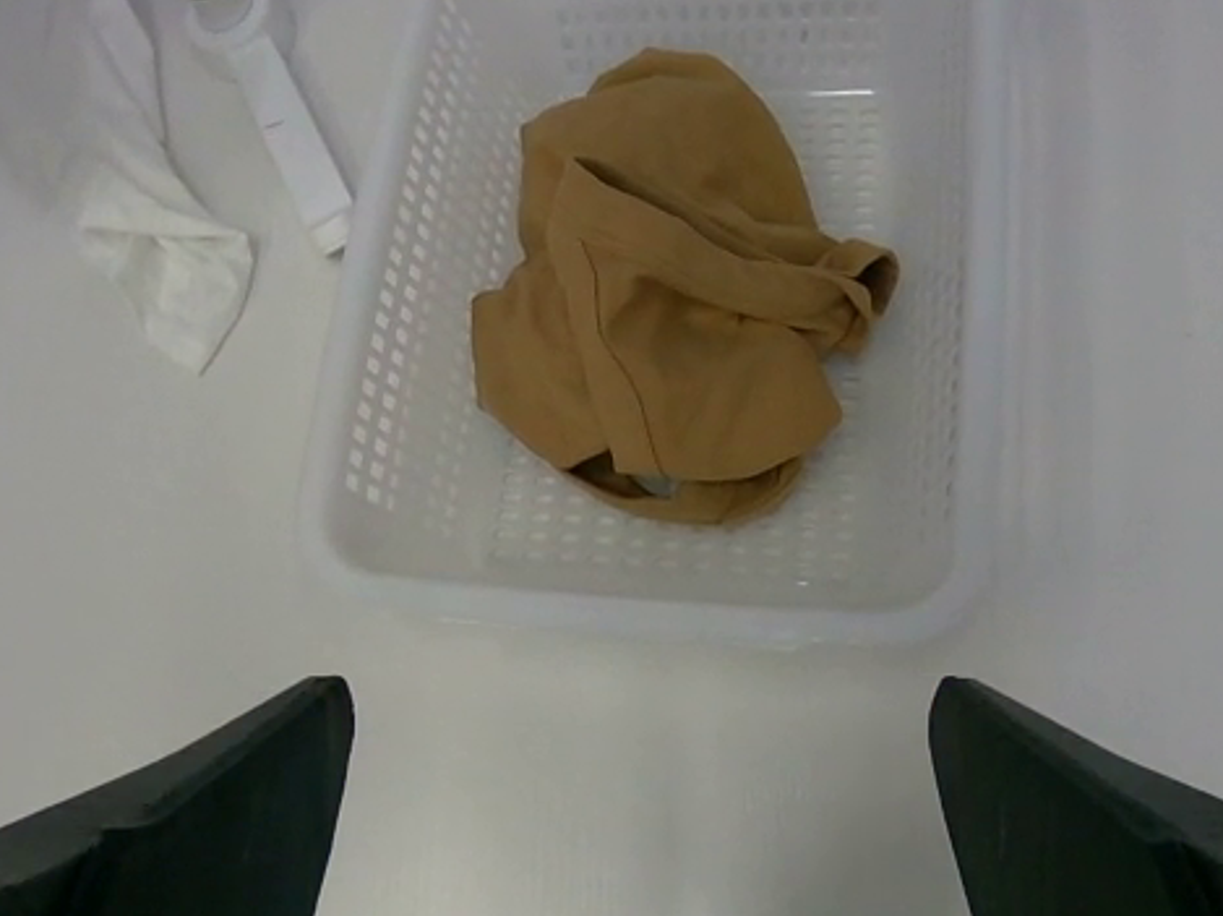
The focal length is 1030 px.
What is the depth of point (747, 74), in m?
0.53
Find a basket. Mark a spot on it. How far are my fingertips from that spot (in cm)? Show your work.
Where the fingertips would meet: pixel (637, 695), depth: about 14.9 cm
Basket: pixel (861, 27), depth: about 49.7 cm
Ahead = object depth - fingertip depth = 49.7 - 14.9 = 34.8 cm
Right of the fingertips: about 10.6 cm
Down from the fingertips: about -28.1 cm
Total distance = sqrt(ahead^2 + right^2 + down^2) = sqrt(34.8^2 + 10.6^2 + (-28.1)^2) = 46.0 cm
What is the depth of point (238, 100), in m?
0.59
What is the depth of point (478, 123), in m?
0.49
